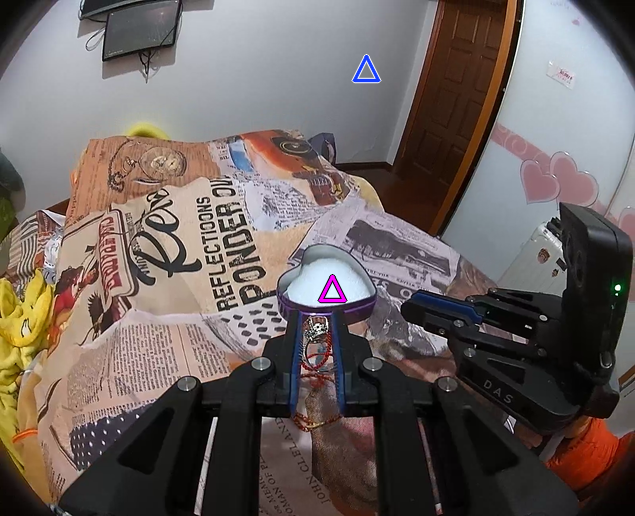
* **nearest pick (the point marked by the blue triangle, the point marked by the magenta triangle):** The point marked by the magenta triangle
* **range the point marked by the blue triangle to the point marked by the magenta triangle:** 185.4 cm
